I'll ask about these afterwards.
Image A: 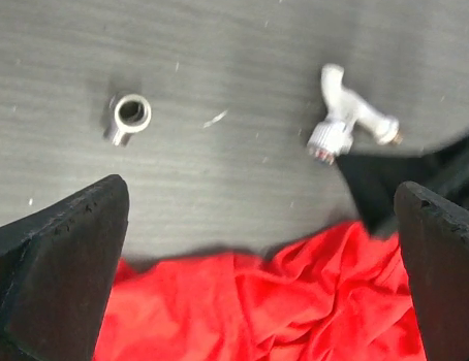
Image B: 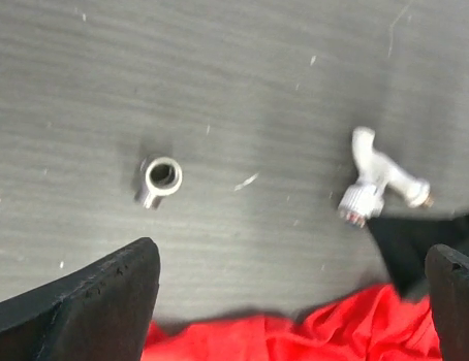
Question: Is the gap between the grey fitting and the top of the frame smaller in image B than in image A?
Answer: no

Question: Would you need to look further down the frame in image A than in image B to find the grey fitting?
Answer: no

